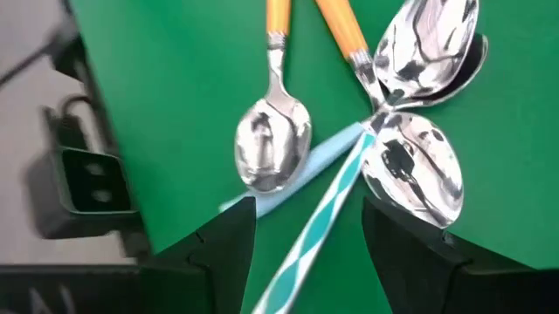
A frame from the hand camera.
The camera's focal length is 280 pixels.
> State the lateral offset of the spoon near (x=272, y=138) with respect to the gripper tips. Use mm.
Looks like 14 mm to the left.
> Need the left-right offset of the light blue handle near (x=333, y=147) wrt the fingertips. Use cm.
Around 1.7 cm to the right.
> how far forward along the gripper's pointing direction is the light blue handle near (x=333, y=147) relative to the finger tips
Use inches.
About 1.7 in.
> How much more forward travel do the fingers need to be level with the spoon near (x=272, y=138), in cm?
4.0 cm ahead.
